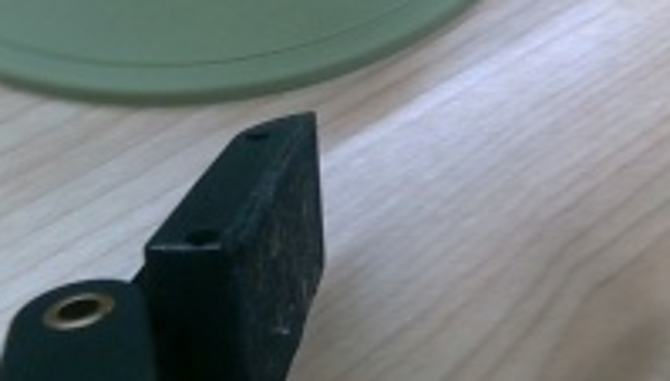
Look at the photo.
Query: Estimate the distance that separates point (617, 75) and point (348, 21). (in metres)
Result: That's roughly 0.051 m.
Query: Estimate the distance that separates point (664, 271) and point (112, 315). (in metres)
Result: That's roughly 0.085 m.
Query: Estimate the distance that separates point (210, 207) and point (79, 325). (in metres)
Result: That's roughly 0.015 m.
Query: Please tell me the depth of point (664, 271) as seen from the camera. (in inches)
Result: 4.4 in from the camera.
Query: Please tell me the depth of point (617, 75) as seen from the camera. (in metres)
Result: Its depth is about 0.128 m.
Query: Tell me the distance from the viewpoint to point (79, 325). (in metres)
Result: That's 0.067 m.
